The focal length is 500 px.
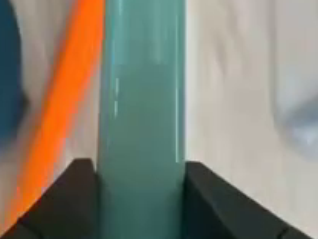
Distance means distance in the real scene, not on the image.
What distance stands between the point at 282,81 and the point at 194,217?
0.528ft

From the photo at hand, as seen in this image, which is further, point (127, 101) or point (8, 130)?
point (8, 130)

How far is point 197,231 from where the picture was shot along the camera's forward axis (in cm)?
8.5

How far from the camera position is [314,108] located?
0.785 feet

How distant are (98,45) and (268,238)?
14.9 cm

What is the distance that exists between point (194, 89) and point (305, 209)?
0.243 feet

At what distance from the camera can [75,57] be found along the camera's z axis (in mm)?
204

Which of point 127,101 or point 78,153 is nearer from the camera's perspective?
point 127,101

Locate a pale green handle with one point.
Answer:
(145, 49)

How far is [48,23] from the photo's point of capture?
207 millimetres

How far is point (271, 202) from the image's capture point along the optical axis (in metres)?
0.23

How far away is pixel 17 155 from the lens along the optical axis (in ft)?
0.66

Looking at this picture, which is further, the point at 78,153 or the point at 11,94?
the point at 78,153

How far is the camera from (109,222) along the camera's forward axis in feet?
0.30

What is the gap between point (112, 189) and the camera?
9.1 cm

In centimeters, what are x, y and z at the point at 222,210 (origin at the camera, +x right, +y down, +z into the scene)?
(1.0, 1.4, 8.0)

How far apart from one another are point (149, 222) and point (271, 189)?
15.1cm

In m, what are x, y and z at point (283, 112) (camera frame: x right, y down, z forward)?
(0.055, -0.003, 0.235)
